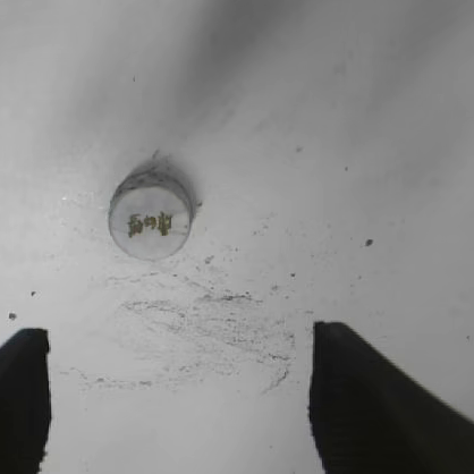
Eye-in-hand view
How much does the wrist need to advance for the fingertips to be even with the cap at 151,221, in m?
about 0.079 meters

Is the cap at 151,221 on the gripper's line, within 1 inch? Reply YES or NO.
YES

